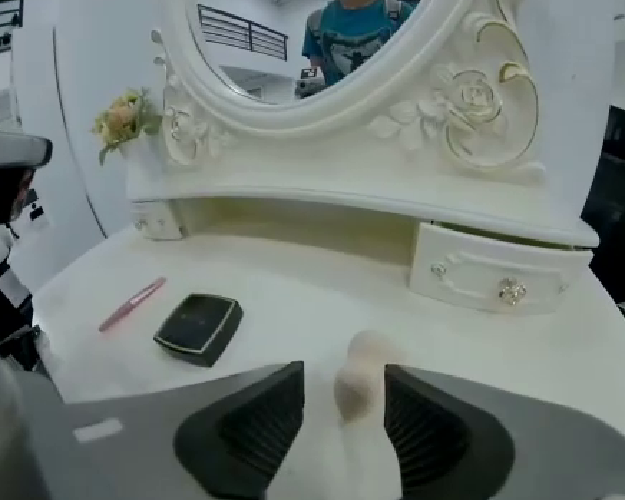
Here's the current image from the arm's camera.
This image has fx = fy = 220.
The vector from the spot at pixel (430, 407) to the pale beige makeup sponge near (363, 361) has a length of 93 millimeters.
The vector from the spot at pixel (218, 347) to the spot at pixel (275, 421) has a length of 109 millimeters.
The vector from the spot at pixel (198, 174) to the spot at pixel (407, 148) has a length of 397 millimeters.
